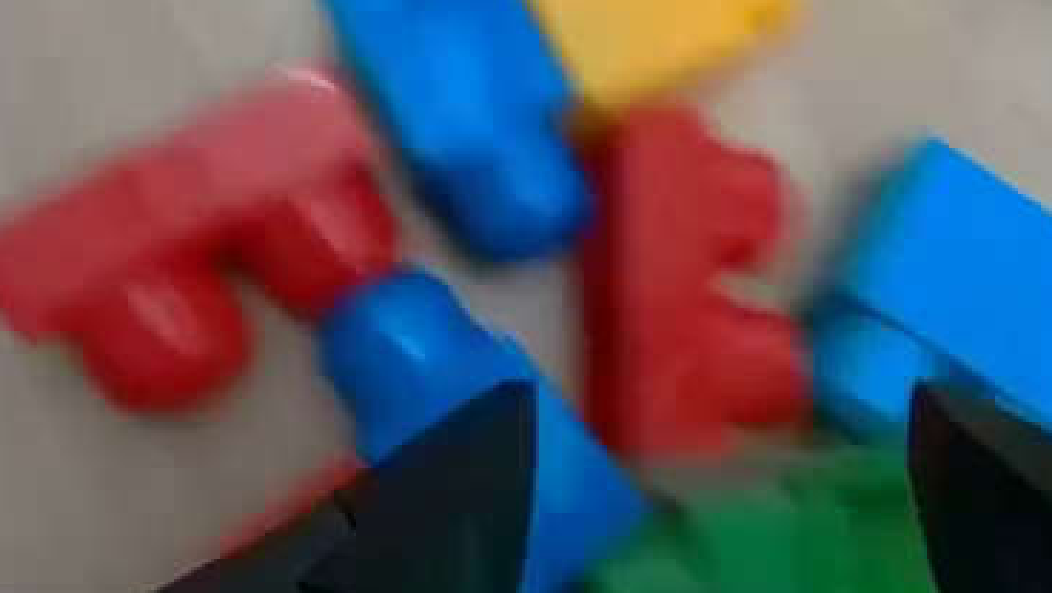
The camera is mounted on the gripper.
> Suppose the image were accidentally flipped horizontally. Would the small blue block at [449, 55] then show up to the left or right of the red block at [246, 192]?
left
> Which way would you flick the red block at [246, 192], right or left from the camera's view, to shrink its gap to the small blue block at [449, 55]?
right
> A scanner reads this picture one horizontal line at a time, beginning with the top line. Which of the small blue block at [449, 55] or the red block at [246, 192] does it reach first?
the small blue block
